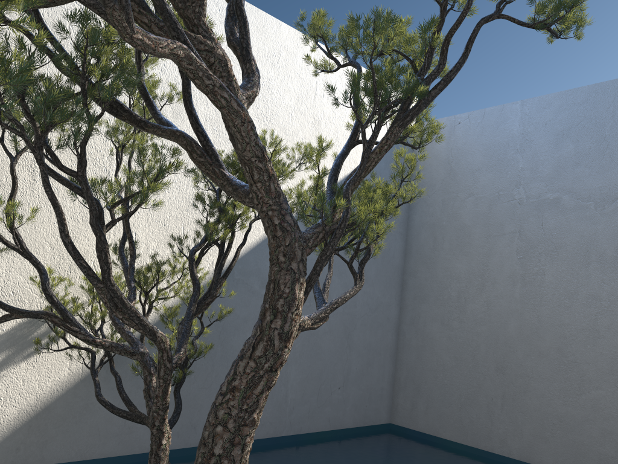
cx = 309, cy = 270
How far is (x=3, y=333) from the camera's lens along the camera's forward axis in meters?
2.69

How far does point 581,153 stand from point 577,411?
1819 millimetres

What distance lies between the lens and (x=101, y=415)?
9.95 ft

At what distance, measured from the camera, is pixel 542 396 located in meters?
3.84

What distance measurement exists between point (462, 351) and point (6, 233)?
334 centimetres

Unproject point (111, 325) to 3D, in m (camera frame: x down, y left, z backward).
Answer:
(0.28, 1.02, -2.75)

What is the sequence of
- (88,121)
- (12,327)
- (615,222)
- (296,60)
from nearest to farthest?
(88,121)
(12,327)
(615,222)
(296,60)

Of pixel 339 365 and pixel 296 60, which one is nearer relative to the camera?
pixel 296 60

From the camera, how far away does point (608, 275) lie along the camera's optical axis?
11.9 ft

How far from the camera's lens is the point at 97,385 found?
2517 millimetres

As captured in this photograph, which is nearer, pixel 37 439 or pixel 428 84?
pixel 428 84

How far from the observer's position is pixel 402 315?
15.9ft

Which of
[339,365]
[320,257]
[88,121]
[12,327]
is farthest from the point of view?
[339,365]

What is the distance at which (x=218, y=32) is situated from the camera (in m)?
3.51

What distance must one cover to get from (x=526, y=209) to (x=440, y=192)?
0.81 meters

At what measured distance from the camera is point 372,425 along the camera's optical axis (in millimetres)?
4628

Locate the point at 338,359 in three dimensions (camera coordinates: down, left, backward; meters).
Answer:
(0.72, -0.24, -4.33)

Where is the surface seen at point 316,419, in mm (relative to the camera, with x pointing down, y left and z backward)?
(1163, -59, -4177)

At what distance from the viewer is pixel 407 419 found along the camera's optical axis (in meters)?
4.67

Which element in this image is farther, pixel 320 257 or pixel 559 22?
pixel 559 22

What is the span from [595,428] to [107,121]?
364 centimetres

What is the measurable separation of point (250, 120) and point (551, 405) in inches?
128

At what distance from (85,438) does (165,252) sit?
1.15m
